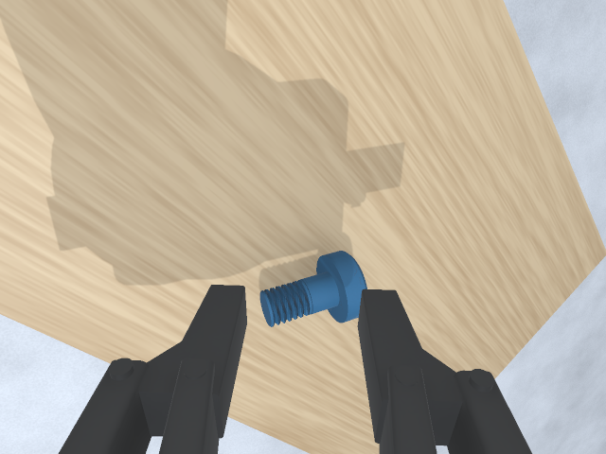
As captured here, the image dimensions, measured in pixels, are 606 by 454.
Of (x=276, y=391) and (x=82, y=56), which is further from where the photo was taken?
(x=276, y=391)

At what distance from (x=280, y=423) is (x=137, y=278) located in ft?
0.379

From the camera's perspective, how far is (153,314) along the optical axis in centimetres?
15.9

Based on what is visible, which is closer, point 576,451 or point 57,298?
point 57,298

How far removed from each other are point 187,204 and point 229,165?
0.073 ft

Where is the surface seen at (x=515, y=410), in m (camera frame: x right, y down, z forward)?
(0.167, 0.145, 0.306)

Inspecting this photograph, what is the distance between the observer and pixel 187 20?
0.128 m

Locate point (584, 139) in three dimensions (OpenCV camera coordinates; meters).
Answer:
(0.164, -0.051, 0.227)

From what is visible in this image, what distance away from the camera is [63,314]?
145 millimetres

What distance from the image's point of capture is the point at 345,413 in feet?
0.743

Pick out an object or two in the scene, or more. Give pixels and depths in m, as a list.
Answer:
- bolt (318, 292): 0.161 m

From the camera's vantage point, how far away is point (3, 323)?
0.138m

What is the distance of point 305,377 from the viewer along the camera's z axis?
20.4 cm

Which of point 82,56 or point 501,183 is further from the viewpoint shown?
point 501,183

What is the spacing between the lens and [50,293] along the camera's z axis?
0.460ft

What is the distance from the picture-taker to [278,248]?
171 millimetres

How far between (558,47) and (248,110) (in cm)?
16.3
